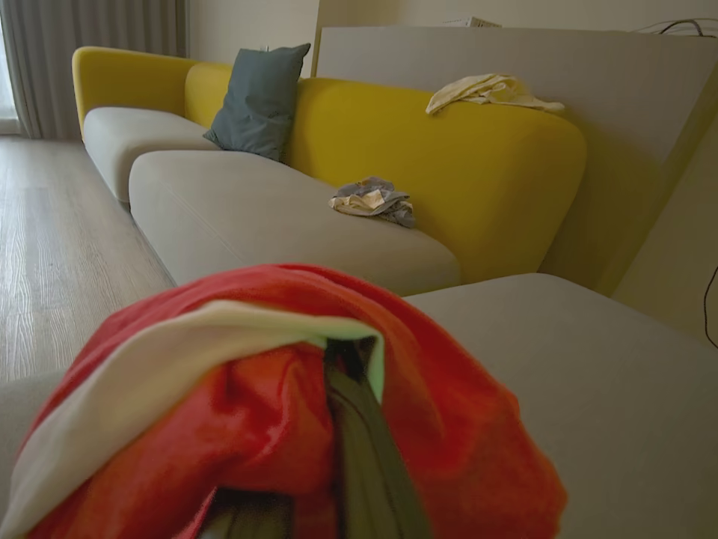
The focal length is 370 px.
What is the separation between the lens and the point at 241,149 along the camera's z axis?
4.525 feet

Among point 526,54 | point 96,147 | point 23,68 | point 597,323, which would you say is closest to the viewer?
point 597,323

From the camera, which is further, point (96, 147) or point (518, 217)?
point (96, 147)

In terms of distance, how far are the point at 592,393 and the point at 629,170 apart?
614 mm

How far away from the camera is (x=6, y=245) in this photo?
1114mm

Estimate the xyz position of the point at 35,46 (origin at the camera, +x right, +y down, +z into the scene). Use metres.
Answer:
(-2.108, -1.472, 2.128)

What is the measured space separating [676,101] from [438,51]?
0.633 m

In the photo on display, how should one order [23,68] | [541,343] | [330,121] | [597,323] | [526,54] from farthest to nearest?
1. [23,68]
2. [330,121]
3. [526,54]
4. [597,323]
5. [541,343]

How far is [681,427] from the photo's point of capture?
1.508 ft

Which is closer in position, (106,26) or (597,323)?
(597,323)

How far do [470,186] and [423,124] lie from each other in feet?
0.720

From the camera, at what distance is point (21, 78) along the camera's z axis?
2.136 metres

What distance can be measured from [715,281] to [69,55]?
344.8cm

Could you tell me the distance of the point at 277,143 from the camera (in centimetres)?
133.3

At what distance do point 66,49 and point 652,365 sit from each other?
3351 millimetres

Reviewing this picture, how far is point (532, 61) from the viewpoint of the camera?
98.7 cm

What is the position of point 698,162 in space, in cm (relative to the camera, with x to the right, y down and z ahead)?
(78.2, -24.8, 92.3)

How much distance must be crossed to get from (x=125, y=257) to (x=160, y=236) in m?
0.312

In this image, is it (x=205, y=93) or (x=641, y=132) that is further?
(x=205, y=93)

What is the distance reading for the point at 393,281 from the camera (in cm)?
73.1

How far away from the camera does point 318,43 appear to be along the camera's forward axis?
1.614 meters

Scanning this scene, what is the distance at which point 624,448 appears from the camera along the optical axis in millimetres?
408

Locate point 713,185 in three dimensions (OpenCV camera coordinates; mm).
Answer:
(816, -195, 927)
